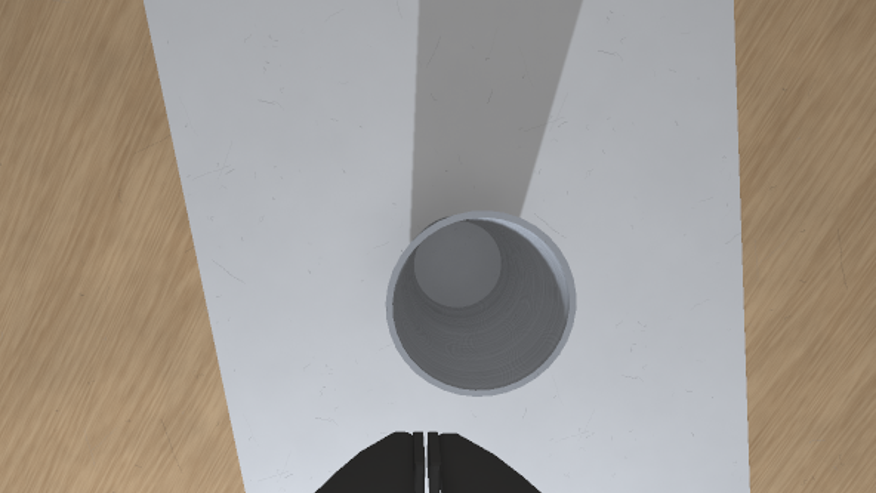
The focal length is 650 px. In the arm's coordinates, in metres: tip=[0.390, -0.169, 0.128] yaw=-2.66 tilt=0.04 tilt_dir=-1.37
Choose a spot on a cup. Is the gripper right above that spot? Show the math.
Cup: pixel (481, 304)
Where the gripper would land: (407, 274)
Error right in the image ≈ 0.047 m
Error up in the image ≈ -0.024 m
Image right, in the arm's axes = (cos(yaw), sin(yaw)) = (cos(-2.66), sin(-2.66)) = (-0.886, -0.463)
Image up, in the arm's axes = (-sin(yaw), cos(yaw)) = (0.463, -0.886)
Move = error right × image right + error up × image up = 0.047 × (-0.886, -0.463) + (-0.024) × (0.463, -0.886) = (-0.053, 0.000) m
Goal = tip + move = (0.390, -0.169) + (-0.053, 0.000) = (0.337, -0.169) m
Distance to move = √((-0.053)² + 0.000²) = 0.053 m
Lined up (within 0.02 m)? 0.053 ≥ 0.02, so no
